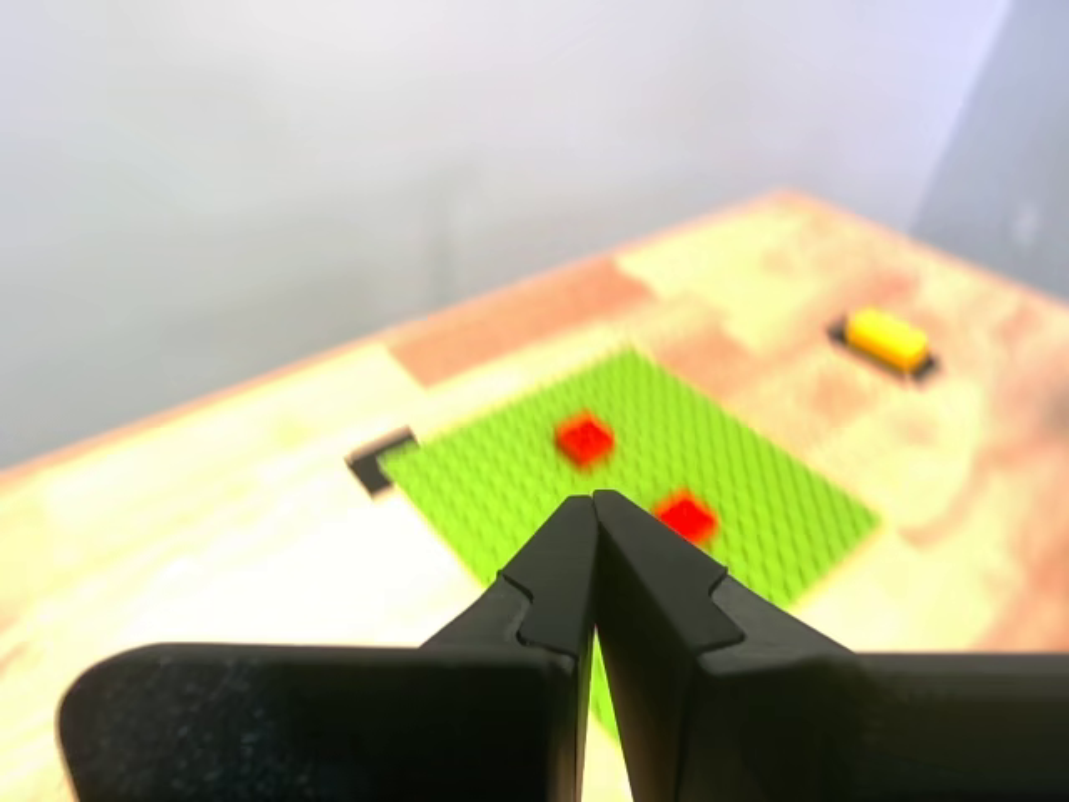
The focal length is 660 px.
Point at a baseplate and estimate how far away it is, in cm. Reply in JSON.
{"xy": [485, 483], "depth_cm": 45.7}
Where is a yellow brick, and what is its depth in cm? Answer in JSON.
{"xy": [877, 333], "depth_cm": 61.0}
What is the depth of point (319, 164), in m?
1.008
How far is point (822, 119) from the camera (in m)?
1.742
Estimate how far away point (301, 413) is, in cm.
50.5
